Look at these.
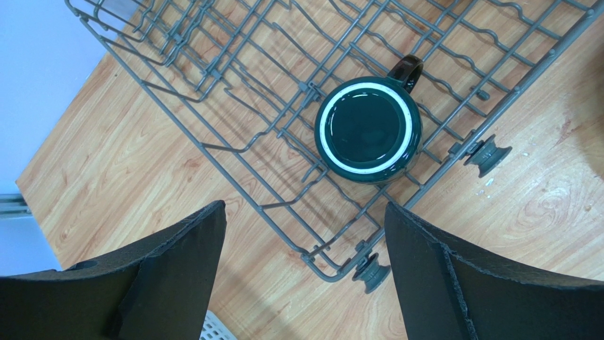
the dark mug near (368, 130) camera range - 9 in
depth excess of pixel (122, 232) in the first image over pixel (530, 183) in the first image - 6 in
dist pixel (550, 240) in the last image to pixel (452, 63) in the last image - 7 in
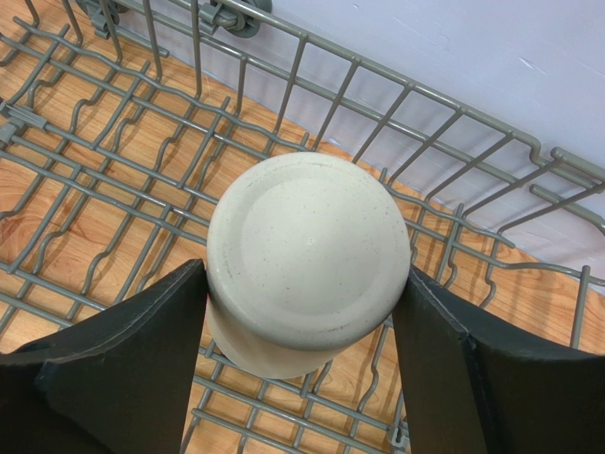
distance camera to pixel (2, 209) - 9 in
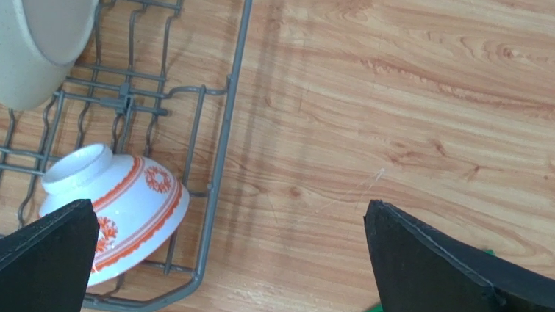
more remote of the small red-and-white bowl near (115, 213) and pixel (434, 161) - Pixel (434, 161)
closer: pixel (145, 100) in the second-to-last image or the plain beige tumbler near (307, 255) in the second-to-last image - The plain beige tumbler near (307, 255) in the second-to-last image
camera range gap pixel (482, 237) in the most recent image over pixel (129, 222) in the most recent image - 6 in
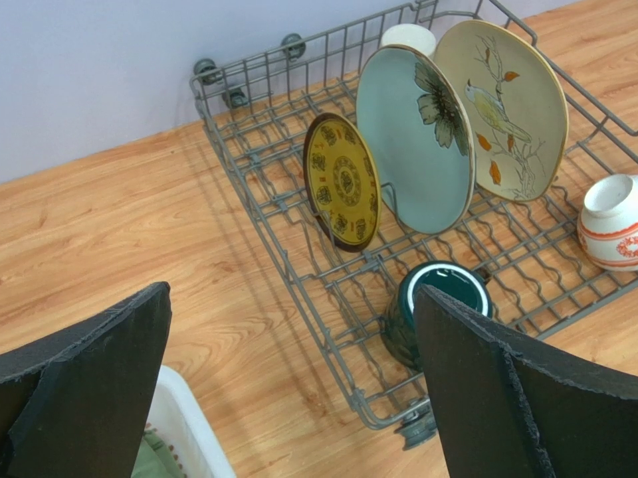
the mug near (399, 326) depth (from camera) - 16 in
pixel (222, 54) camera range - 22 in
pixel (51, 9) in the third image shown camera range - 12 in
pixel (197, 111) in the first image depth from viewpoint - 16 in
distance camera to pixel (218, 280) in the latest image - 19 in
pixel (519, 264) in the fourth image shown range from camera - 20 in
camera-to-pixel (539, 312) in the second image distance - 11 in
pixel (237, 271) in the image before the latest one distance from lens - 15 in
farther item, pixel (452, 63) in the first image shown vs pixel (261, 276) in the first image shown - Pixel (261, 276) in the first image shown
